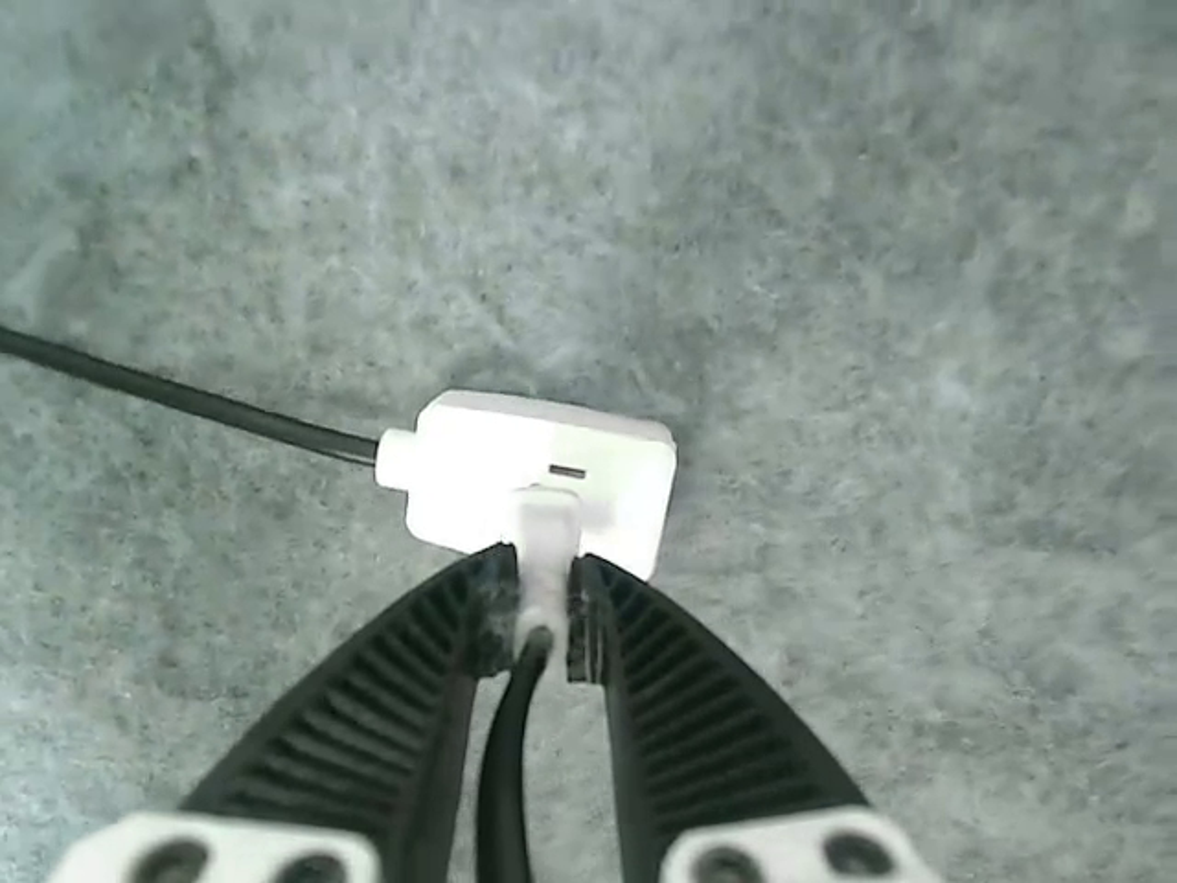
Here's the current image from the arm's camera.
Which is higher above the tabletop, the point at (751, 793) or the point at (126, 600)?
It's the point at (751, 793).
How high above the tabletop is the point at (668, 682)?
It's 2.9 in up.
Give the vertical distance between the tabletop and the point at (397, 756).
It's 3.6 in up.
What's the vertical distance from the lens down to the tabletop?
It's 6.3 in up.
